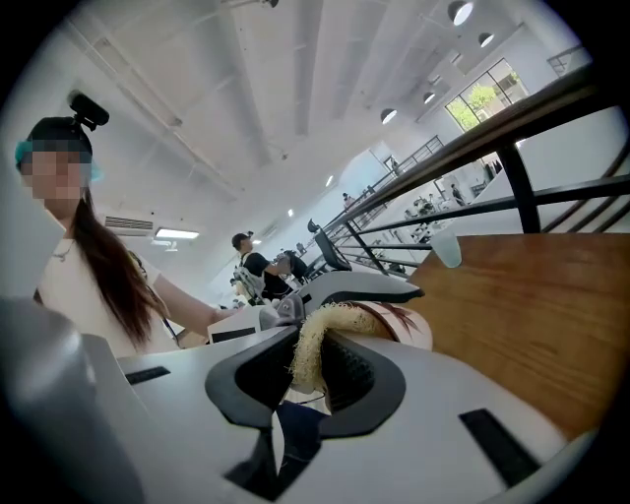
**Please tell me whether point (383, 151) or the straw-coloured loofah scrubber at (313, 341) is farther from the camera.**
Probably point (383, 151).

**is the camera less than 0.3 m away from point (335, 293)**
Yes.

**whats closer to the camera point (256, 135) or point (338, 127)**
point (256, 135)

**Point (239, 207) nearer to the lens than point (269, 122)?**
No.

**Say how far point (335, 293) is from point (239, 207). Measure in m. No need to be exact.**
4.5 m or so.

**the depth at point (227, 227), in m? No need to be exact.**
It's 4.0 m away.

